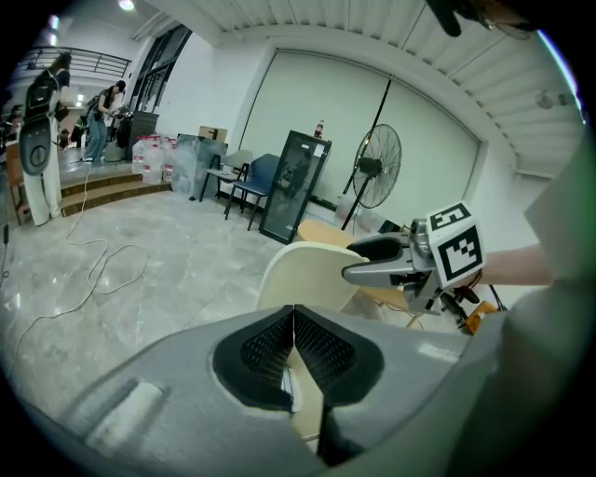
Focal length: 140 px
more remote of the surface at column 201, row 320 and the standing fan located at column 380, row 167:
standing fan located at column 380, row 167
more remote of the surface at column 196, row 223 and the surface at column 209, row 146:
surface at column 209, row 146
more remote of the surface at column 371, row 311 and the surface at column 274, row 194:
surface at column 274, row 194
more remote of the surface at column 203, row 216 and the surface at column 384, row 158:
surface at column 203, row 216
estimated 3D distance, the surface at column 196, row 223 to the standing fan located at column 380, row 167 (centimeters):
184
